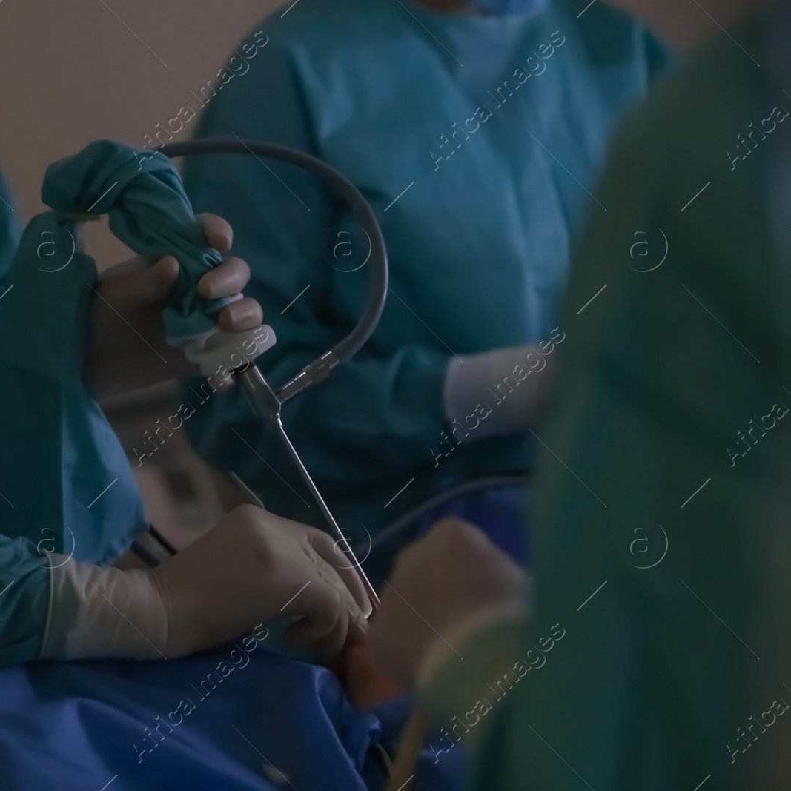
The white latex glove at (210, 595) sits 98 cm from the camera.
